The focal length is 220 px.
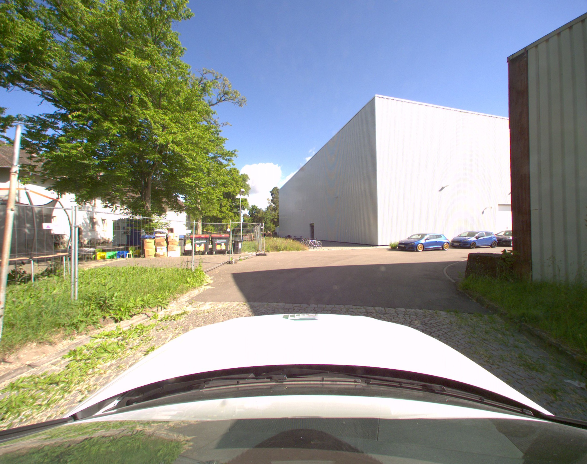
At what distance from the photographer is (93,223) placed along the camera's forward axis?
31.2 m

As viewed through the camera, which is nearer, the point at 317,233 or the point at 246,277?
the point at 246,277

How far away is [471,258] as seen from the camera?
20.0ft

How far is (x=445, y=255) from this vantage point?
14.0 meters

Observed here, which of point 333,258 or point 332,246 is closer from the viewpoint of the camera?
point 333,258

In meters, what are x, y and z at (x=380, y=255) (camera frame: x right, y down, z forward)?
(5.04, 1.47, 13.35)

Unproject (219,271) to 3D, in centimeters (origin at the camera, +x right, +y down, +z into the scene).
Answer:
(-312, 161, 871)

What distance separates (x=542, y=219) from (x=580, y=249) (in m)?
0.83

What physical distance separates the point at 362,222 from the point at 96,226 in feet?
121

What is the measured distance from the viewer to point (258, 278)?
286 inches

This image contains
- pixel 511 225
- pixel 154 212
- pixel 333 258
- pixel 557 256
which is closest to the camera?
pixel 557 256

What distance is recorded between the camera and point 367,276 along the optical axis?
7.27 m

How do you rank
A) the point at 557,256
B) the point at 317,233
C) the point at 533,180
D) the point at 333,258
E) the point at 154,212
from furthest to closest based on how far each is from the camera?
the point at 317,233
the point at 154,212
the point at 333,258
the point at 533,180
the point at 557,256

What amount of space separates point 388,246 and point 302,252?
30.3ft

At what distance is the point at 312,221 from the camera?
128 ft

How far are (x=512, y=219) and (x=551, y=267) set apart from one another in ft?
4.21

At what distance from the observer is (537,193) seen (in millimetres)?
5015

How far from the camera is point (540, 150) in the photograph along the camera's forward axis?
4.94 meters

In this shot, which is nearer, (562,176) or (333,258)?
(562,176)

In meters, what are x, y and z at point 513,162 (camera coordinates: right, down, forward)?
(5.37, -1.68, 5.48)

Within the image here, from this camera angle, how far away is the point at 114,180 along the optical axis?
15136 mm

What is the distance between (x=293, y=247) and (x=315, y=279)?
1167cm

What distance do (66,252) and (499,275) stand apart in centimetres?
1257
